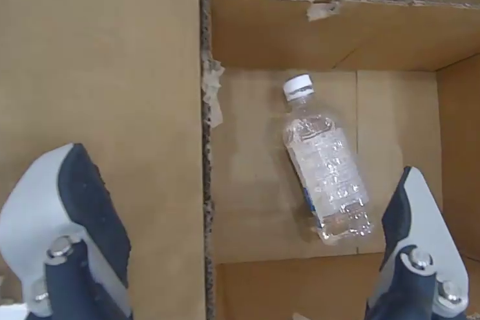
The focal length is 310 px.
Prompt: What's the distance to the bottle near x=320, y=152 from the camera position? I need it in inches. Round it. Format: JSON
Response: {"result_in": 13}

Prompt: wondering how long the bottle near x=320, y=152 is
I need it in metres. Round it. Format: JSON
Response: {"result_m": 0.19}

